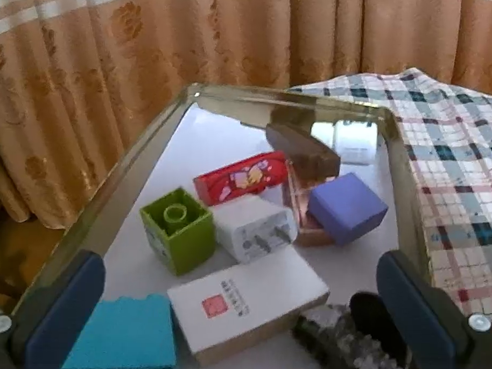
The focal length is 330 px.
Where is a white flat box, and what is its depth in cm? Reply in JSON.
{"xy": [249, 301], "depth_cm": 15.4}
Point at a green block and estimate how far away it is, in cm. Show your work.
Pixel: (180, 229)
Edges: (158, 198), (203, 262)
Span in pixels = √((203 - 158)² + (262 - 198)²) = 78 px
Real span ≈ 4.7 cm
Distance from the camera = focal length · real span / span in pixels = 330 · 4.7 / 78 = 19.9 cm
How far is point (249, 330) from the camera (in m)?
0.141
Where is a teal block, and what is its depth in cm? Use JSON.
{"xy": [125, 341], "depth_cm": 13.0}
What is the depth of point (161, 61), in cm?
68.7
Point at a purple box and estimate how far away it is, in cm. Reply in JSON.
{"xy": [348, 207], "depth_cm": 19.2}
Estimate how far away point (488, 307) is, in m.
0.161
